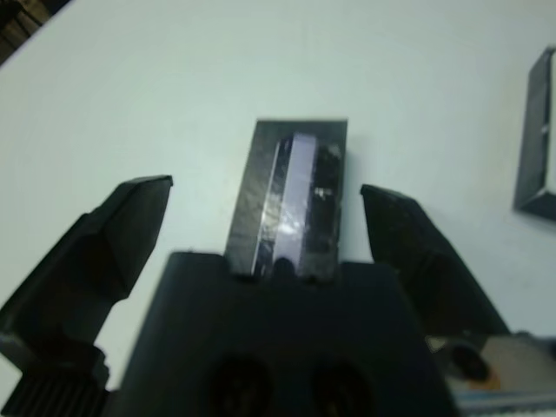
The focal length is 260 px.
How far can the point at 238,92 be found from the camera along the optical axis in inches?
8.39

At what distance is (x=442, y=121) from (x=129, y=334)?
0.758 feet

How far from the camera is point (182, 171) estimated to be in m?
0.19

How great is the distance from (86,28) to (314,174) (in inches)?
15.20

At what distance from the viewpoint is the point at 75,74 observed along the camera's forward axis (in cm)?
28.3

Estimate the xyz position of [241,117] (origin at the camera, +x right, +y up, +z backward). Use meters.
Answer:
(-0.018, 0.073, -0.201)

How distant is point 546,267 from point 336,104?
0.15 meters

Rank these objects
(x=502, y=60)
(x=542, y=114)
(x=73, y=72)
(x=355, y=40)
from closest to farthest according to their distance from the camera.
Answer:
(x=542, y=114), (x=502, y=60), (x=355, y=40), (x=73, y=72)

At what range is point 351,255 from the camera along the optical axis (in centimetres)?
14.0

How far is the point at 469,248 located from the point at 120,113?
28.2 centimetres

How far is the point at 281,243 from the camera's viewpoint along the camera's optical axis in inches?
4.80

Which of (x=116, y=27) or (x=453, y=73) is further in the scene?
(x=116, y=27)

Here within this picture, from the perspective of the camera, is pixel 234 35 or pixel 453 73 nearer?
pixel 453 73

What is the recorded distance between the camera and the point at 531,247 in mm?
121

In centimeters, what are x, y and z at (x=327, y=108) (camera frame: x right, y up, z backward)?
(4.5, 7.4, -18.6)

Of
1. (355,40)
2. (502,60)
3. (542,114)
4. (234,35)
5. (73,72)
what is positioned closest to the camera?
(542,114)

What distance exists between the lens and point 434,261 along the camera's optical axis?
0.232 ft

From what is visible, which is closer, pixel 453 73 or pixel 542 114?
pixel 542 114

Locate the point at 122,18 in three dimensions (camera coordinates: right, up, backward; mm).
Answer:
(-177, 238, -313)

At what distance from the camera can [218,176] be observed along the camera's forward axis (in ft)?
0.60

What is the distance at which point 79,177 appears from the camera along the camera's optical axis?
0.700ft

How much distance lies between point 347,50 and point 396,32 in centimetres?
4.1

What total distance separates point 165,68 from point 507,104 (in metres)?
0.28
